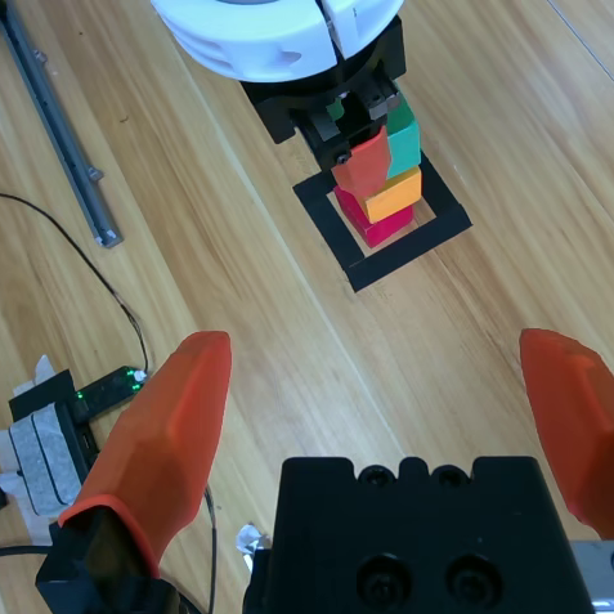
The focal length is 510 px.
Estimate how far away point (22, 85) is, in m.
0.45
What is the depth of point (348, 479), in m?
0.08
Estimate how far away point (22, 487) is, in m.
0.38
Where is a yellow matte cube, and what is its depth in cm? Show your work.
Pixel: (400, 192)
Opposite edges: (363, 210), (421, 182)
Span in the image = sqrt((421 - 363)^2 + (210 - 182)^2) = 64 px
Actual span ≈ 4.2 cm
Depth = focal length * actual span / span in the image = 510 * 4.2 / 64 = 33.5 cm
